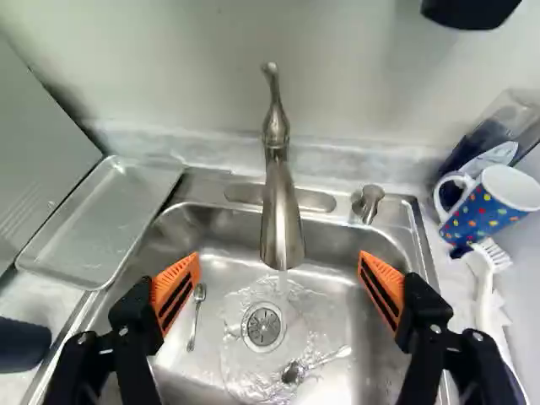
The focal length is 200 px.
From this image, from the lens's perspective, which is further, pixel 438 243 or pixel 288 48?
pixel 438 243

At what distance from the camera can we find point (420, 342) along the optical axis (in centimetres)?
9.6

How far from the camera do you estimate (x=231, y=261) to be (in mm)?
575

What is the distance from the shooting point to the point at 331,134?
42.6cm

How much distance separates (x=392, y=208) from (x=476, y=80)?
247mm

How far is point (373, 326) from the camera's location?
426mm

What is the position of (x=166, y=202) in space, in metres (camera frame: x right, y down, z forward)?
(-0.262, -0.022, 0.465)

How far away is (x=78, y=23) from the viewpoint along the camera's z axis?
32.5cm

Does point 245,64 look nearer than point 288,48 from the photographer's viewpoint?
No

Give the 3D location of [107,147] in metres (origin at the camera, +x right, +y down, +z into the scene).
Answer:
(-0.466, -0.175, 0.535)

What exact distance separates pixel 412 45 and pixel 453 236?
0.325m

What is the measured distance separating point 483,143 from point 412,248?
20.6 cm

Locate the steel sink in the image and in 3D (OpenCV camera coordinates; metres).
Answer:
[190,223], at (-0.223, 0.030, 0.503)

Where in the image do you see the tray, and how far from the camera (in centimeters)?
(102, 229), 42.8 centimeters

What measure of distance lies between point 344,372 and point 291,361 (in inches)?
4.67

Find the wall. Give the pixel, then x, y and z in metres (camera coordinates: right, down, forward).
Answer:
(186, 76), at (-0.176, -0.258, 0.377)

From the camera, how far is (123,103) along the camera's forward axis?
1.474 feet

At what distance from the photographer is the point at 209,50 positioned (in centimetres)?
33.4

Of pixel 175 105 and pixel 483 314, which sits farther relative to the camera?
pixel 175 105

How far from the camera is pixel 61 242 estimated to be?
412mm
